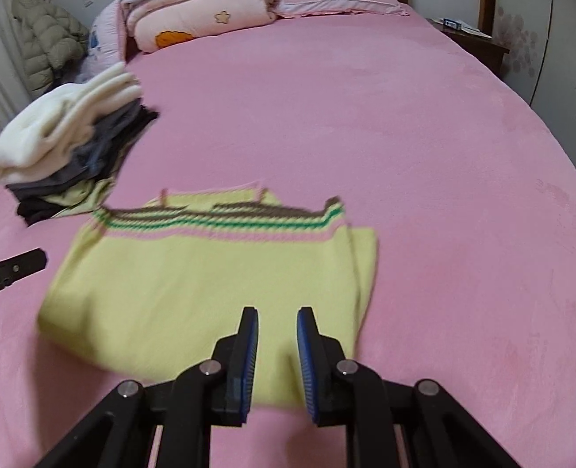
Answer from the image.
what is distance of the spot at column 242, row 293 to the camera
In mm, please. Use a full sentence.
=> In this image, the depth of the spot at column 242, row 293 is roughly 222 mm.
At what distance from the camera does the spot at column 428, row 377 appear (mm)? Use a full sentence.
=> The spot at column 428, row 377 has a depth from the camera of 162 mm.
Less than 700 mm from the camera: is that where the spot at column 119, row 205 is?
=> yes
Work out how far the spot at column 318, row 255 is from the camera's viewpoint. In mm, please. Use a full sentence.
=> The distance between the camera and the spot at column 318, row 255 comes out to 236 mm.
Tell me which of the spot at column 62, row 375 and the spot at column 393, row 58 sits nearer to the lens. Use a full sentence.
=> Looking at the spot at column 62, row 375 and the spot at column 393, row 58, what sits nearer the lens is the spot at column 62, row 375.
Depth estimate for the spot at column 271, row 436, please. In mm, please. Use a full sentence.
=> Relative to the camera, the spot at column 271, row 436 sits at a depth of 151 mm.
